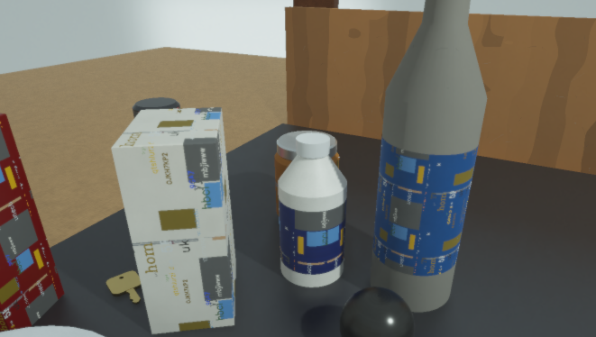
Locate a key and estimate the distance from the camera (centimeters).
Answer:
[125, 286], 39.7 centimeters

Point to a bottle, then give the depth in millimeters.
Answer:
(312, 214), 363 millimeters

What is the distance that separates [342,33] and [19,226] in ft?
1.999

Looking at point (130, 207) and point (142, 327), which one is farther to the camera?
point (142, 327)

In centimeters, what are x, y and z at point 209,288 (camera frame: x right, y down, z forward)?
(-7.0, 9.6, 33.3)

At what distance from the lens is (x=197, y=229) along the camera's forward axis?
0.310m

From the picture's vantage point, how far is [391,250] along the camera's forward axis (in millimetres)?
349

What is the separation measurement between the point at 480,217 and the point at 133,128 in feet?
1.342

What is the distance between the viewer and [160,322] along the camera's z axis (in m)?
0.341

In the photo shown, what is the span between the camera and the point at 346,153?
710 millimetres

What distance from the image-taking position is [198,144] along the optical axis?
28.5 cm

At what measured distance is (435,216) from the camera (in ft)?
1.055

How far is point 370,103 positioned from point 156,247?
0.576 metres

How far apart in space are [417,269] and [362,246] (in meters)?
0.117

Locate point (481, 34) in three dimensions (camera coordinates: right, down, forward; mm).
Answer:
(297, -215, 667)

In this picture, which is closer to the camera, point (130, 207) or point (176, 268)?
point (130, 207)

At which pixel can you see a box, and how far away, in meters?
(179, 216), 0.304 meters

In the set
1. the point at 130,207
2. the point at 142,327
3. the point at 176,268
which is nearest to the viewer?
the point at 130,207

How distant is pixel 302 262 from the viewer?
385mm

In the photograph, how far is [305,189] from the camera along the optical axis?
1.175ft
